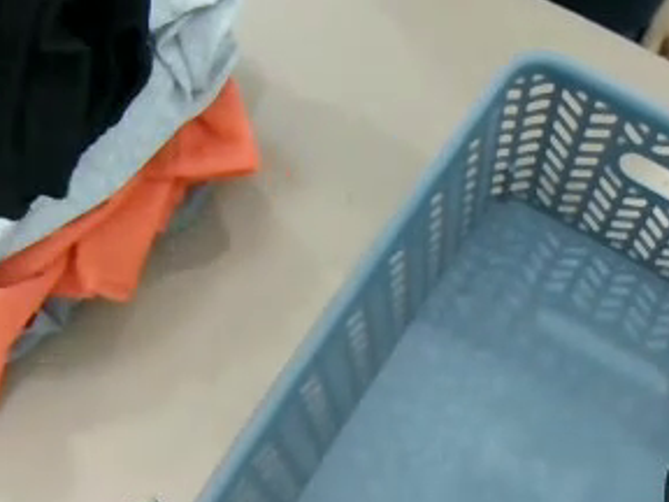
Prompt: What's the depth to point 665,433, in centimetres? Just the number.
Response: 42.7

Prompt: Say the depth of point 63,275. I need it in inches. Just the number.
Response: 17.1

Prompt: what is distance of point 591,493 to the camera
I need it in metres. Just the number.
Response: 0.417

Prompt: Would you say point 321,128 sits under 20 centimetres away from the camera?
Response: No

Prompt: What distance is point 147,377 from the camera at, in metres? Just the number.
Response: 0.463

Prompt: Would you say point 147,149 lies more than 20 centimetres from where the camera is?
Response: Yes

